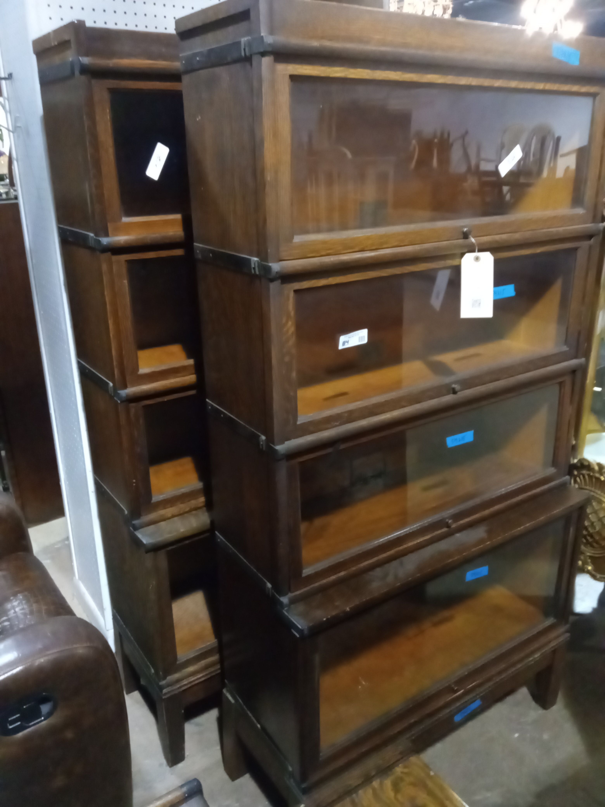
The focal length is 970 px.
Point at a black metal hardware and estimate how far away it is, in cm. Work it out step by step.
Location: (235, 261)
Edge pixels: (194, 250), (277, 273)
Span in the image = sqrt((277 - 194)**2 + (273 - 250)**2) = 86 px
Physical span ~ 16.6 cm
Distance = focal length * physical span / span in the image = 970 * 16.6 / 86 = 187.2 cm
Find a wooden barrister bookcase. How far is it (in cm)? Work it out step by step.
Location: (135, 349)
Edge pixels: (102, 33), (181, 756)
Span in the image = sqrt((181 - 102)**2 + (756 - 33)**2) = 727 px
Physical span ~ 174.0 cm
Distance = focal length * physical span / span in the image = 970 * 174.0 / 727 = 232.2 cm
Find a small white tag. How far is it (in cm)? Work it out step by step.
Location: (477, 286)
Edge pixels: (475, 316), (478, 253)
Span in the image = sqrt((478 - 475)**2 + (316 - 253)**2) = 63 px
Physical span ~ 13.3 cm
Distance = focal length * physical span / span in the image = 970 * 13.3 / 63 = 204.8 cm
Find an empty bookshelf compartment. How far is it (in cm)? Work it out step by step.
Location: (424, 329)
Edge pixels: (296, 356), (569, 295)
Span in the image = sqrt((569 - 296)**2 + (356 - 295)**2) = 280 px
Physical span ~ 61.9 cm
Distance = focal length * physical span / span in the image = 970 * 61.9 / 280 = 214.4 cm
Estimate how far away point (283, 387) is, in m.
1.84
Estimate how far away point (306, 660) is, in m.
2.01
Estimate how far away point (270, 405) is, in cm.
184.9
